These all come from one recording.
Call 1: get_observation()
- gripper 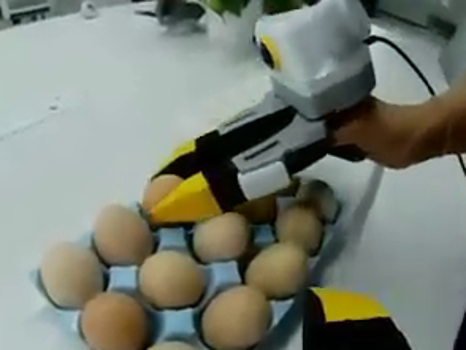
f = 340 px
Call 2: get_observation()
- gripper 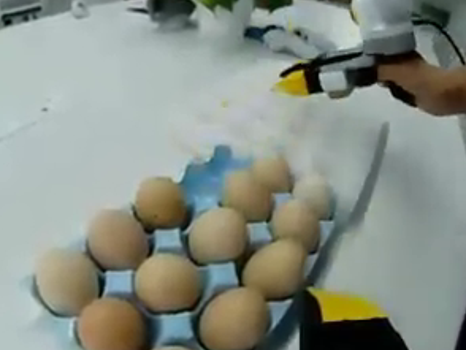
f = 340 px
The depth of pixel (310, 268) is twenty-four centimetres.
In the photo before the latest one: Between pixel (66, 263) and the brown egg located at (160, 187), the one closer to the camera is pixel (66, 263).
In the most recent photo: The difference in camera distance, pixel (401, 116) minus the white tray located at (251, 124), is eighteen centimetres.
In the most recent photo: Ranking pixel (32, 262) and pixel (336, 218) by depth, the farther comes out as pixel (336, 218).
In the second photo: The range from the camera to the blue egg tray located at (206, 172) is thirty-two centimetres.
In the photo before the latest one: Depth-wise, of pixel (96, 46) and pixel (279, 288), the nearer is pixel (279, 288).
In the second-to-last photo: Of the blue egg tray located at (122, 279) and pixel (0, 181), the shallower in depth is the blue egg tray located at (122, 279).
